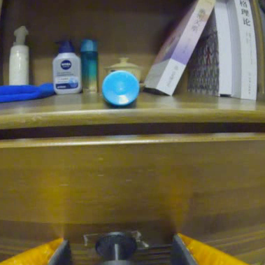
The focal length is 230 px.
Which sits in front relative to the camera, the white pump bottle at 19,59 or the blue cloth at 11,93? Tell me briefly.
The blue cloth.
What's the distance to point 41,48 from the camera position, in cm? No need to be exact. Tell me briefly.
It's roughly 47 centimetres from the lens.
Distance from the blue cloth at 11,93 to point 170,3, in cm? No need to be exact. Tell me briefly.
Around 46 centimetres, point to point.
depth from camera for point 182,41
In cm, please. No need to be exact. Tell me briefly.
It's 34 centimetres away.
